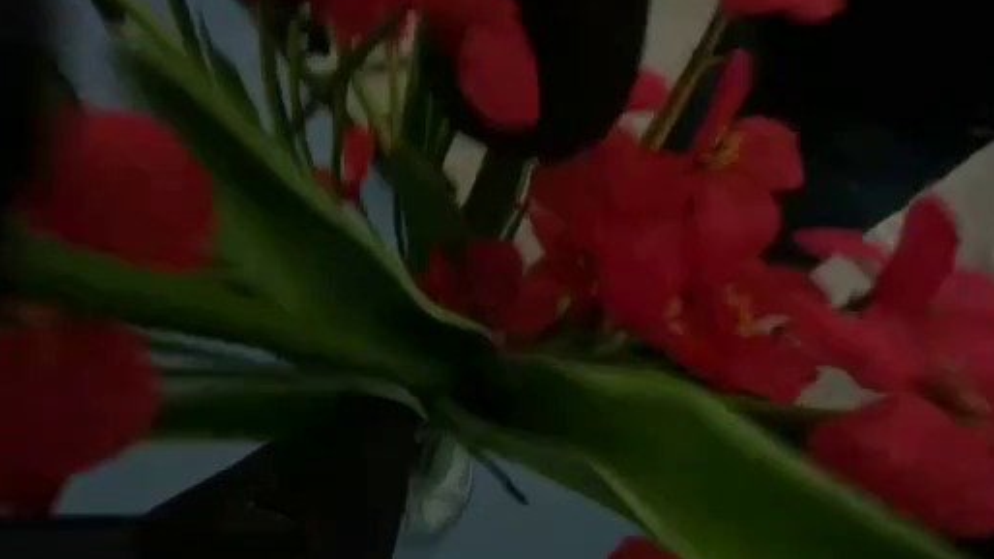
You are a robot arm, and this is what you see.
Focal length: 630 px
the broad green leaf seen at 807,550 side relative to gripper (left/right) = Right
depth at the broad green leaf seen at 807,550 = 7 cm
